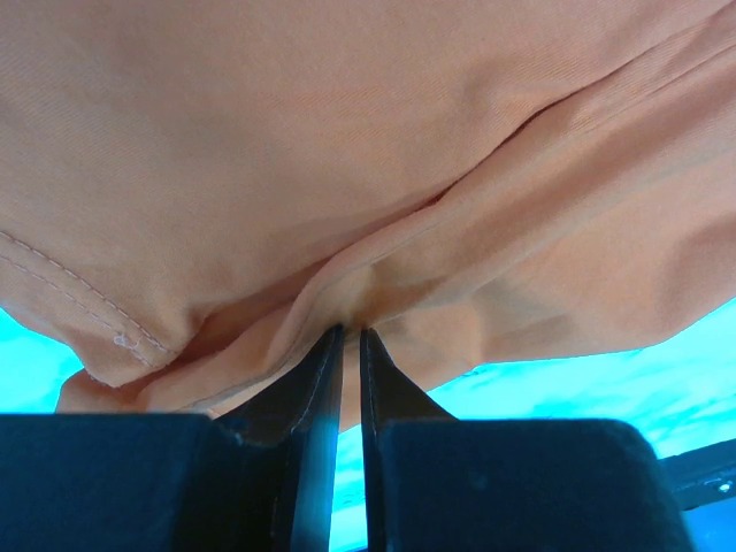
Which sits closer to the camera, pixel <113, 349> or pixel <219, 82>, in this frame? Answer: Pixel <219, 82>
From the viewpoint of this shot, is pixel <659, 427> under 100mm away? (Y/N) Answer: N
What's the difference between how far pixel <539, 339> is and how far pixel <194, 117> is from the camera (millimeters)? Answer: Roughly 66mm
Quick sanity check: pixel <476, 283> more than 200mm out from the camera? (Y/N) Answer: N
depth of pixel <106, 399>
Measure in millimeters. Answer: Roughly 143mm
